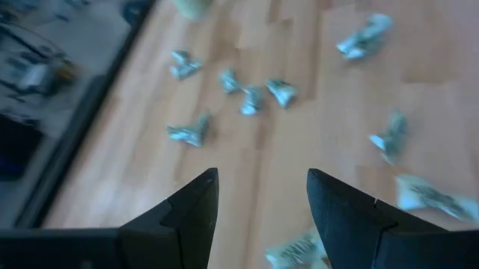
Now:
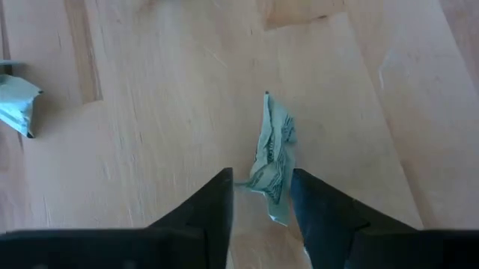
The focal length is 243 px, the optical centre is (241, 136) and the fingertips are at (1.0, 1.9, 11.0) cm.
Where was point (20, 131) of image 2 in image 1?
[281, 105]
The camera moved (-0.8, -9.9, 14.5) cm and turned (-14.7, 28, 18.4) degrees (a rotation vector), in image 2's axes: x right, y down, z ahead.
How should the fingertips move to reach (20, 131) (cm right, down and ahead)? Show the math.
In image 1: (281, 105)
Lens distortion: small
With the camera's turn undone = (281, 105) rotated by (14.7, -28, -18.4) degrees = (134, 42)
Disparity in x = 134 − 20 = 114 px
Pixels from centre = 134 − 241 = -107 px
Depth = (focal length × move right − pixels from centre × move ahead) / disparity = (243 × (-0.8) − (-107) × 14.5) / 114 = (-194.4 − (-1551.5)) / 114 = 1357.1 / 114 = 11.9 cm
Right of the camera ≈ -11.0 cm
Down from the camera ≈ -0.3 cm
Offset = (right, down, depth) − fingertips = (-11.0, -0.3, 11.9) − (1.0, 1.9, 11.0) = (-12.0, -2.2, 0.9) cm
Between the fingers? no
